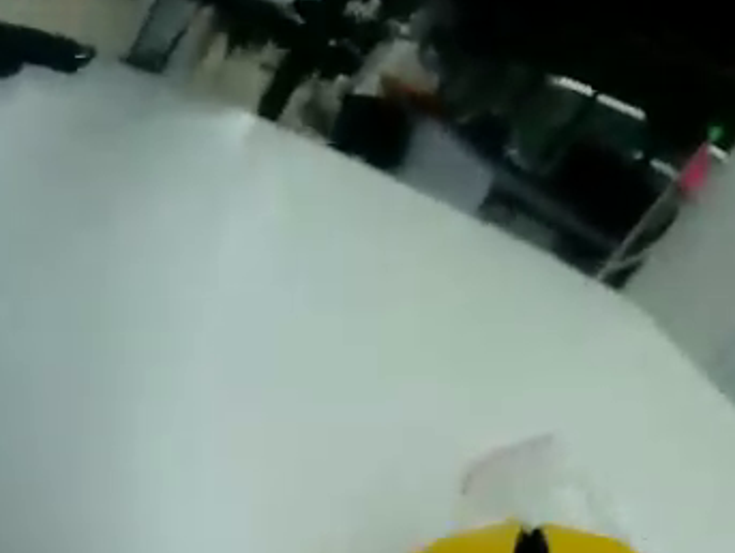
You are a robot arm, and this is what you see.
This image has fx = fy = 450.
Distance, the spot at 206,376 to the spot at 733,204 in inches? Digits only. Answer: 114.3
How much more remote from the camera is the spot at 733,204 than the spot at 288,335 in inches? Digits only. Answer: 71.0
I'd like the distance from the camera to the spot at 421,524. (Unit: inches) Digits only. Answer: 5.8
Which is closer to where the photo was taken from, the spot at 476,163 or the spot at 371,309? Answer: spot at 371,309
The spot at 301,266 further away than the spot at 206,376? (Y/N) Answer: Y
